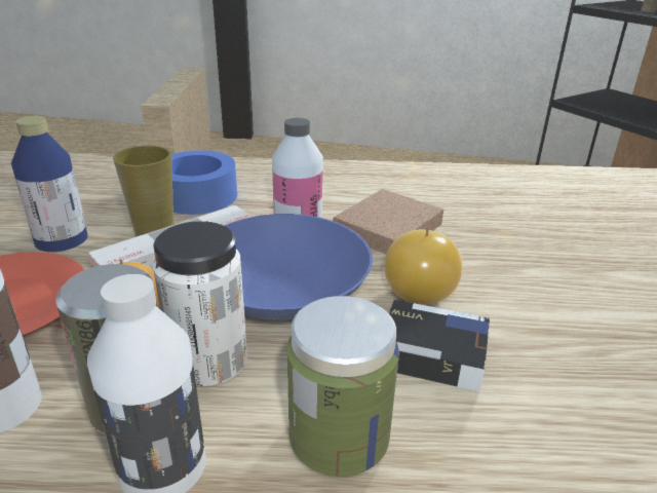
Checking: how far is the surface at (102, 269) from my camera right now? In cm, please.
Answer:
42.0 cm
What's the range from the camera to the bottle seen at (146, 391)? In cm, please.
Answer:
33.9 cm
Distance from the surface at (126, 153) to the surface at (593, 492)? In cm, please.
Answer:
58.3 cm
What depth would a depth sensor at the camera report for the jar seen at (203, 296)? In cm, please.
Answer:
43.3 cm
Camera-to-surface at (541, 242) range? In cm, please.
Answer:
71.2 cm
